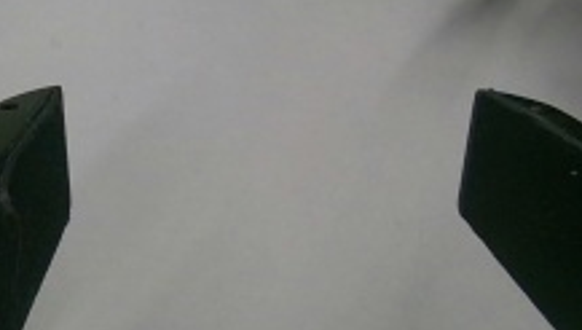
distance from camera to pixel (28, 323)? 0.165 meters.
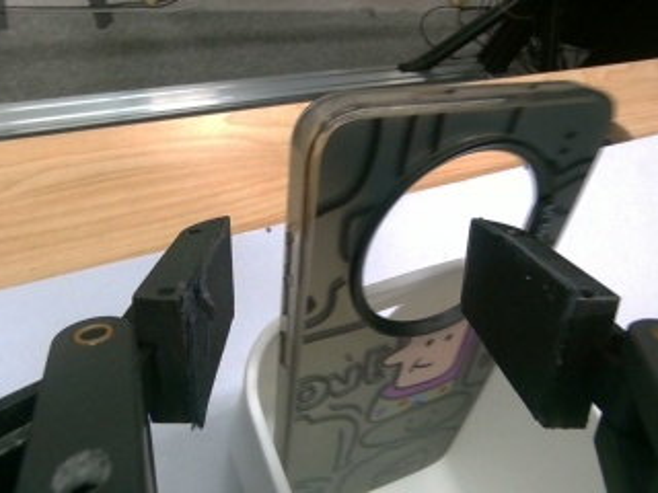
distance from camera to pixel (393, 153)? 0.086 meters.
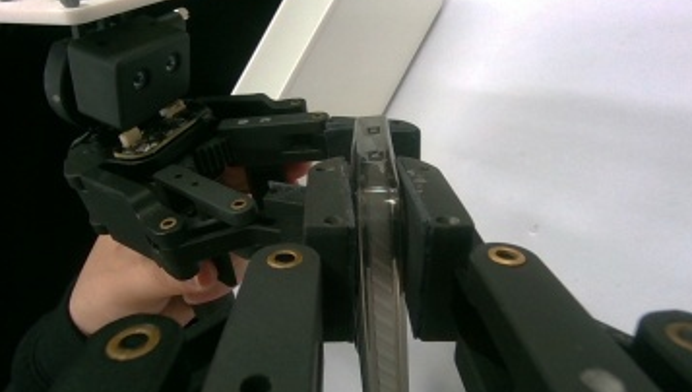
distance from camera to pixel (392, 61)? 0.352 meters.
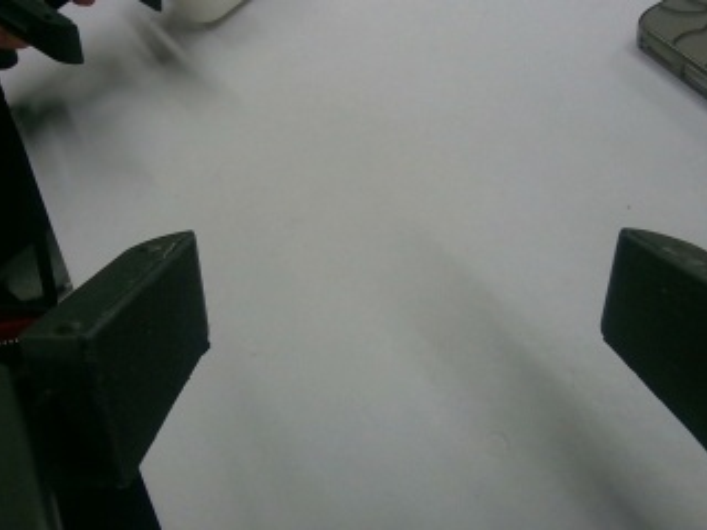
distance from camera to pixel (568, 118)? 0.187 meters.
